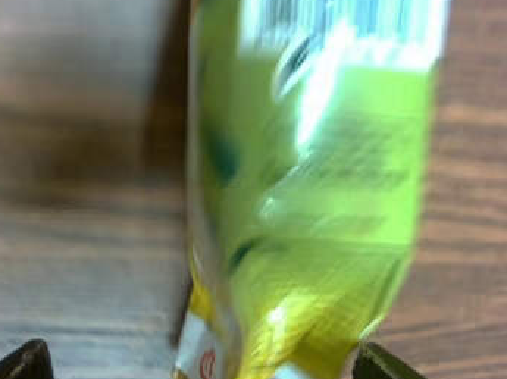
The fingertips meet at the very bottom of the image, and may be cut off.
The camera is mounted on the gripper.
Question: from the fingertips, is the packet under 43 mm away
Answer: nope

